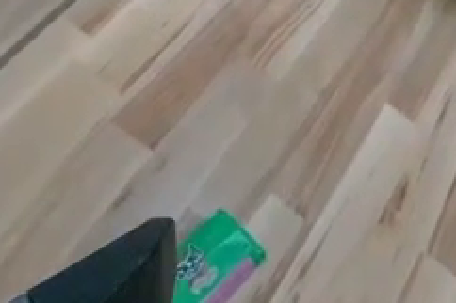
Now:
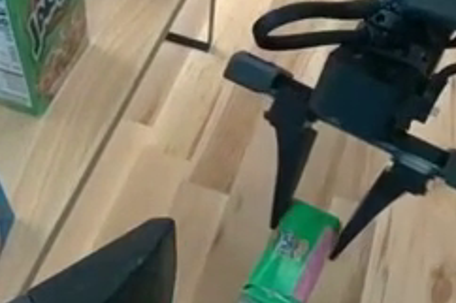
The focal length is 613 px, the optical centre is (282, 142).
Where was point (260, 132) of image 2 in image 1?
[215, 90]
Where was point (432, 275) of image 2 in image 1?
out of view
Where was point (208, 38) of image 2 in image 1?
out of view
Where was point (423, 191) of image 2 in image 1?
moved
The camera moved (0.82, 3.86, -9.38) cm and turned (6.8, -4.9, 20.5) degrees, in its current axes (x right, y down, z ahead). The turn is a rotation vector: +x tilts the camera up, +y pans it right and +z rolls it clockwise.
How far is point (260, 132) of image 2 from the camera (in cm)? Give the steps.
Match in image 1: (215, 90)
Lens distortion: small
With the camera's turn undone = (215, 90) rotated by (-6.8, 4.9, -20.5) degrees = (266, 179)
Shift in y = 179 - 132 = 47 px
Pixels from centre = 179 - 142 = 37 px
Depth = (focal length * move down - pixels from centre * move ahead) / shift = (613 * 3.86 - 37 * (-9.38)) / 47 = (2366.18 - (-347.06)) / 47 = 2713.24 / 47 = 57.7 cm
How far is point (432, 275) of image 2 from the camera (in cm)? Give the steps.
Match in image 1: out of view, so can't triangulate
Depth ~ 52.8 cm
